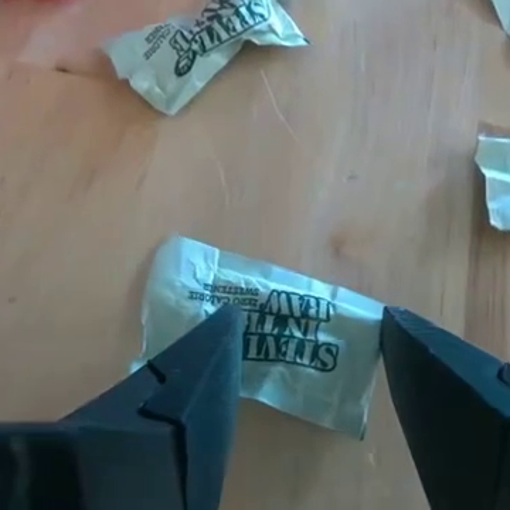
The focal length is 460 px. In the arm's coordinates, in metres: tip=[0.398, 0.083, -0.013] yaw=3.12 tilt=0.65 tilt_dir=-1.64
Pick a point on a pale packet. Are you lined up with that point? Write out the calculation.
Pale packet: at (313, 323)
Spot straight below the gripper: (321, 331)
Gap right in the image ~ -0.002 m
Gap up in the image ~ 0.002 m
Image right, in the arm's axes = (cos(yaw), sin(yaw)) = (cos(3.12), sin(3.12)) = (-1.000, 0.022)
Image up, in the arm's axes = (-sin(yaw), cos(yaw)) = (-0.022, -1.000)
Move = gap right * image right + gap up * image up = -0.002 * (-1.000, 0.022) + 0.002 * (-0.022, -1.000) = (0.002, -0.002) m
Goal = tip + move = (0.398, 0.083) + (0.002, -0.002) = (0.400, 0.081) m
Distance to move = sqrt(0.002**2 + (-0.002)**2) = 0.003 m
Lined up (within 0.02 m)? 0.003 < 0.02, so yes
